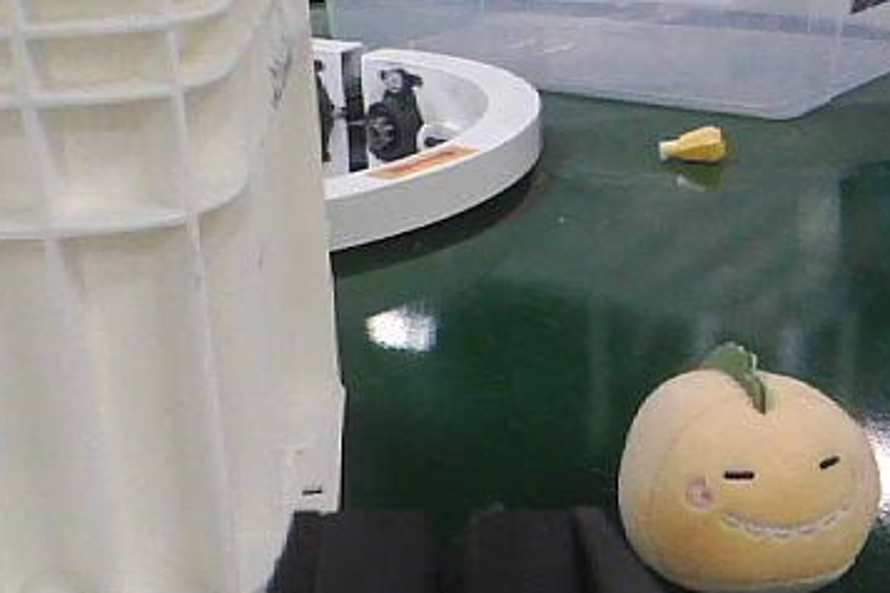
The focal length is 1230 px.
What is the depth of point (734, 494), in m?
0.379
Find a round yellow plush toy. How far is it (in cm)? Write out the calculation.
Location: (751, 484)
Opposite edges: (634, 424), (858, 549)
Span in pixels = √((858 − 634)² + (549 − 424)²) = 257 px
Physical span ≈ 7.9 cm
Depth = focal length × physical span ÷ span in pixels = 1230 × 7.9 ÷ 257 = 37.8 cm
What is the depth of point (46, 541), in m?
0.268
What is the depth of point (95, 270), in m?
0.251
